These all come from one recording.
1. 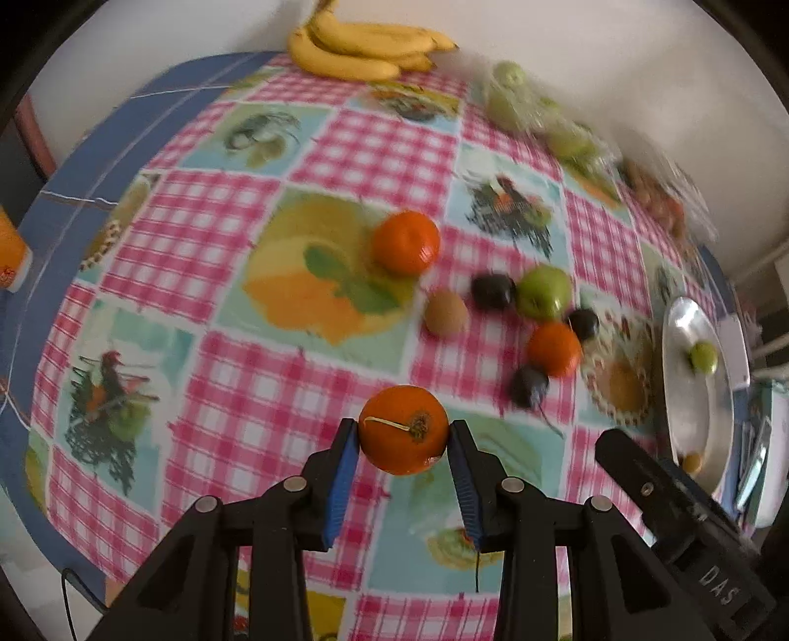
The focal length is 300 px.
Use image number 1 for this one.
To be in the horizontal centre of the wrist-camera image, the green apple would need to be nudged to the left.
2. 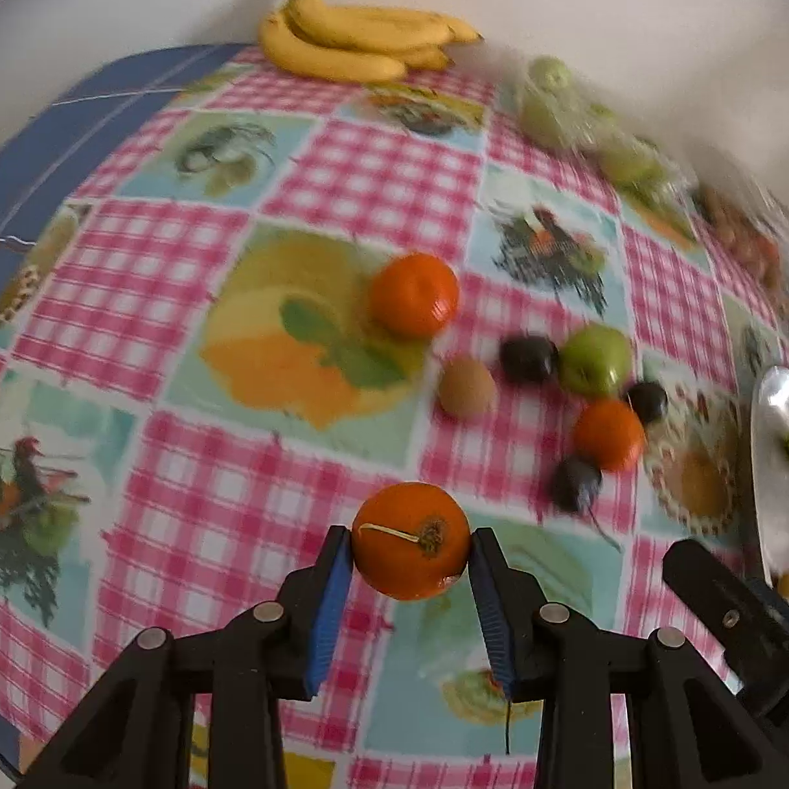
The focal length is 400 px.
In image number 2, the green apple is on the right.
